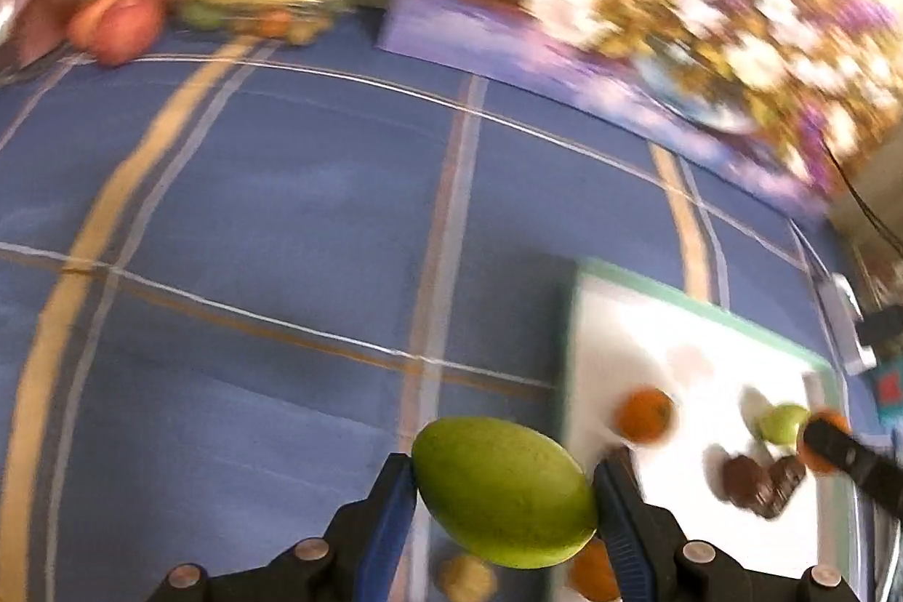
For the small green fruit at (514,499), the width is 3.4 centimeters.
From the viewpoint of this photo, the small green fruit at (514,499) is 9.4 centimeters away.
